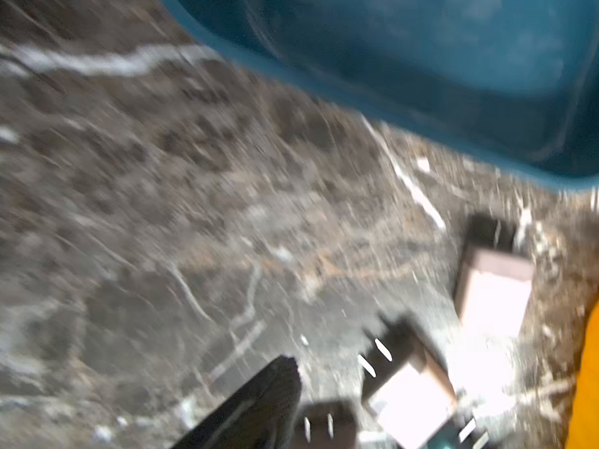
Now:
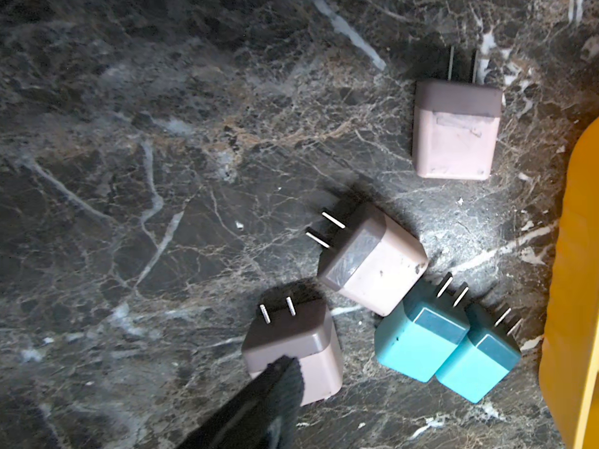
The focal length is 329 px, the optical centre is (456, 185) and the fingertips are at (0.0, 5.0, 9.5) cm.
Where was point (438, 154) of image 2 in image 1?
[478, 305]
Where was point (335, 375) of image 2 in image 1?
out of view
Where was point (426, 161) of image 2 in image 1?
[467, 310]
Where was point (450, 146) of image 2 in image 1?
[489, 300]
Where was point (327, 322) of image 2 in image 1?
[355, 447]
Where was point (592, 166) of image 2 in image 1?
out of view
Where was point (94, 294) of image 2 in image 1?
[173, 382]
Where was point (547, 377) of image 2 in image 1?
out of view
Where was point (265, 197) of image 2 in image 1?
[330, 319]
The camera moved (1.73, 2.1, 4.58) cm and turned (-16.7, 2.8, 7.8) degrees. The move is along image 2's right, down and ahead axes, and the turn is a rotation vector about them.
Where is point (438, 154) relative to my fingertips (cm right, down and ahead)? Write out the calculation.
In image 1: (478, 305)
Lens distortion: small, but non-square pixels can throw off triangulation
Estimated depth ≈ 16.1 cm
Right of the camera = (x - centre x) * depth / focal length = (438 - 456) * 16.1 / 329 = -0.9 cm
Down from the camera = (y - centre y) * depth / focal length = (154 - 185) * 16.1 / 329 = -1.5 cm
Offset = (right, down, depth) - fingertips = (-0.9, -1.5, 16.1) - (0.0, 5.0, 9.5) = (-0.9, -6.5, 6.6) cm
Between the fingers? no
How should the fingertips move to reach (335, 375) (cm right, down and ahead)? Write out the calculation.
In image 1: out of view, so can't triangulate
Estimated depth ≈ 18.3 cm
Right of the camera ≈ -6.7 cm
Down from the camera ≈ 9.9 cm
Offset = (right, down, depth) - fingertips = (-6.7, 9.9, 18.3) - (0.0, 5.0, 9.5) = (-6.7, 4.9, 8.8) cm
Between the fingers? no
